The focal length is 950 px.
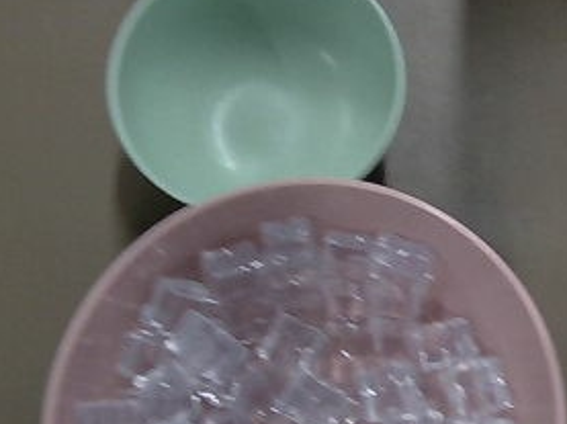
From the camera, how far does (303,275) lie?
415 mm

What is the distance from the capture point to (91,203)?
19.50 inches

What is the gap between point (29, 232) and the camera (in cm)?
49.3

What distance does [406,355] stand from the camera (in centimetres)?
41.3

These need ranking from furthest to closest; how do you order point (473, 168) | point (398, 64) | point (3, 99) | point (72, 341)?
point (3, 99)
point (473, 168)
point (398, 64)
point (72, 341)

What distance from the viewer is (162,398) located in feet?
1.28

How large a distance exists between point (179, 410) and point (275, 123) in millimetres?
166

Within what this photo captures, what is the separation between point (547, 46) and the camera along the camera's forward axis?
50.2cm

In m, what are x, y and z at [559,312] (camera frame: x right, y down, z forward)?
(0.137, 0.049, 0.457)

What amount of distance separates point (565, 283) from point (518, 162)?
0.07 meters

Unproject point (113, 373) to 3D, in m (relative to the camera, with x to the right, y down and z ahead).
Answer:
(-0.068, 0.066, 0.392)

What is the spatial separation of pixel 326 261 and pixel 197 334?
0.209 ft

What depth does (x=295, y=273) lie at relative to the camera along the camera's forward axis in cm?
41.4

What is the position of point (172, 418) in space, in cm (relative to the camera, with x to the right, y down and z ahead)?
(-4.5, 8.4, 38.7)

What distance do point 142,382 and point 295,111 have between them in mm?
169

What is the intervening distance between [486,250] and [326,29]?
0.523ft

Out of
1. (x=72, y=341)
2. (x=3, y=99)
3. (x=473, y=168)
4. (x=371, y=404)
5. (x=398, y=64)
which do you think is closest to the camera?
(x=72, y=341)

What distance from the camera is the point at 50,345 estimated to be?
47.4 centimetres

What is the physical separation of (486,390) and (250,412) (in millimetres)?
102

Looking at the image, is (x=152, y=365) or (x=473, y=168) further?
(x=473, y=168)

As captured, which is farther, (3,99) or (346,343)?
(3,99)

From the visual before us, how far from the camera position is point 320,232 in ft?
1.35

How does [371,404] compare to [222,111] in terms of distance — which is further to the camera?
[222,111]
